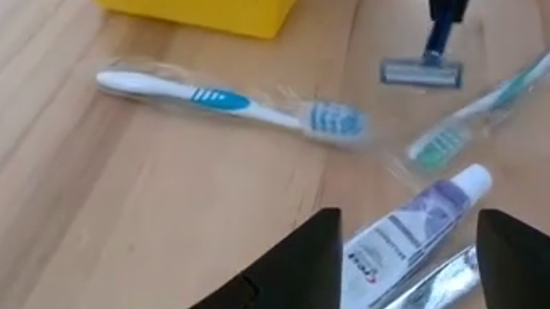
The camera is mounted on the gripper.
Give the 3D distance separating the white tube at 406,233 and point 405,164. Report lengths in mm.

54

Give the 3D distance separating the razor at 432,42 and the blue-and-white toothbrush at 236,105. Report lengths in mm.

120

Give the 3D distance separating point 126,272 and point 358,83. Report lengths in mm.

165

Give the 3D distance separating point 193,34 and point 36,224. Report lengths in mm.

153

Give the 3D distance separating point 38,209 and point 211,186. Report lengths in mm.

79

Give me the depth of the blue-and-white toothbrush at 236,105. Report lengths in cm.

29.3

